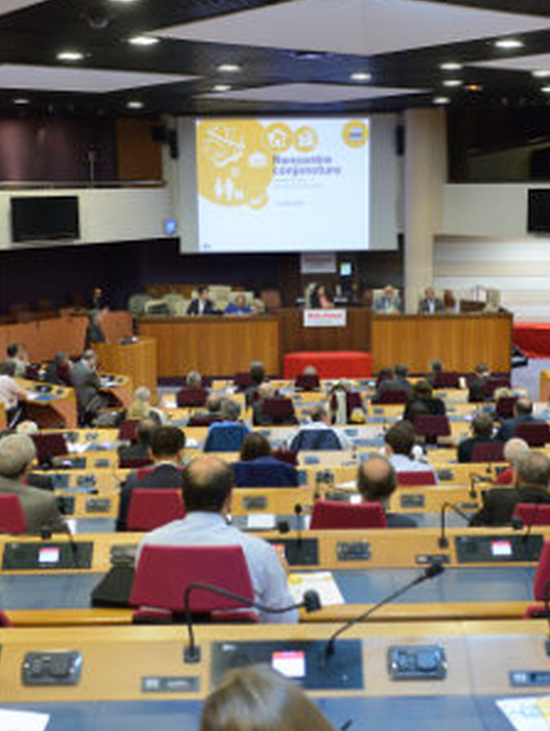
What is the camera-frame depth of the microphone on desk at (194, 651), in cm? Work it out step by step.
Edges: (182, 608), (322, 608)
True size across the line of sight ≈ 39.7 cm
Apparent size = 322 − 182 = 140 px
Focal length ≈ 1030 px
Depth = focal length × true size / apparent size = 1030 × 39.7 / 140 = 292.1 cm
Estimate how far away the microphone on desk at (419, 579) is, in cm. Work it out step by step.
Edges: (323, 652), (444, 561)
True size across the line of sight ≈ 42.7 cm
Apparent size = √((444 − 323)² + (652 − 561)²) = 151 px
Depth = focal length × true size / apparent size = 1030 × 42.7 / 151 = 291.3 cm
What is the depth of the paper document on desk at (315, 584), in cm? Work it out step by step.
Edges: (289, 588), (340, 588)
True size across the line of sight ≈ 20.4 cm
Apparent size = 340 − 289 = 51 px
Depth = focal length × true size / apparent size = 1030 × 20.4 / 51 = 412.0 cm
